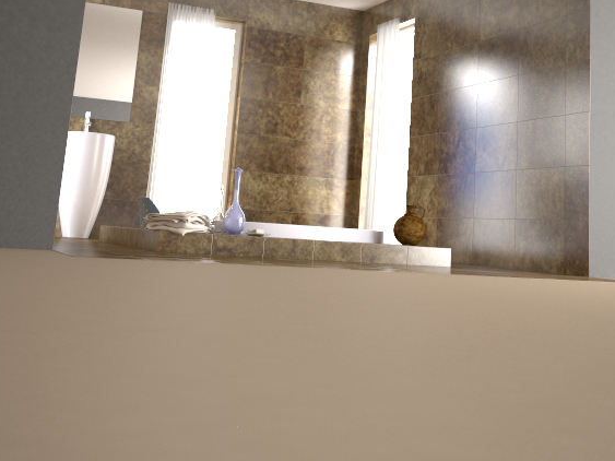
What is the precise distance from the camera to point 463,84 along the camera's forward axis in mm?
7782

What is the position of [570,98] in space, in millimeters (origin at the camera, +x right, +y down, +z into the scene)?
(1818, -887, 6423)

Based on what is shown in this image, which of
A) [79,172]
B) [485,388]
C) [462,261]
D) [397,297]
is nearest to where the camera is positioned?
[485,388]

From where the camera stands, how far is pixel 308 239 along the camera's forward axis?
6.18 meters

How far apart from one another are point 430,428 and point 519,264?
20.4 feet

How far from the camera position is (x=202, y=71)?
361 inches

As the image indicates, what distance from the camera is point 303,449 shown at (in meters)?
0.79

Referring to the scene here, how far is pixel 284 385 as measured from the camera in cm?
110

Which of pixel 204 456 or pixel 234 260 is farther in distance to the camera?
pixel 234 260

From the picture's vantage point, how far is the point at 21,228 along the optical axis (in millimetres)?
4942

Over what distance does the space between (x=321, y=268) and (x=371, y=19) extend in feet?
17.6

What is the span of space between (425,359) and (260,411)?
1.65 ft

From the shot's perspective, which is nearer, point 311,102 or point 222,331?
point 222,331

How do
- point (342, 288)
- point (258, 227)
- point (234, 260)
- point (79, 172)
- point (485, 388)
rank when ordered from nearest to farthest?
point (485, 388) → point (342, 288) → point (234, 260) → point (258, 227) → point (79, 172)

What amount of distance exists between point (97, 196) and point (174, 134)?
986mm

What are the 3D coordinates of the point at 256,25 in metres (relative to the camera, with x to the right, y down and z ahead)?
(-0.53, -2.03, 9.35)

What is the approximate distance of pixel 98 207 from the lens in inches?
337

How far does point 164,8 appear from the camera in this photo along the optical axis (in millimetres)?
9007

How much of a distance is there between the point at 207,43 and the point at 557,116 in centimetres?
392

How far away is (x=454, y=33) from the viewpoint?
7948 millimetres

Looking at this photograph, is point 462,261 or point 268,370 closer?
point 268,370

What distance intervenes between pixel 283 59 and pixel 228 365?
27.7 feet

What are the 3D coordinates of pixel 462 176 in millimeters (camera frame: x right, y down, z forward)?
(1263, -434, 7749)
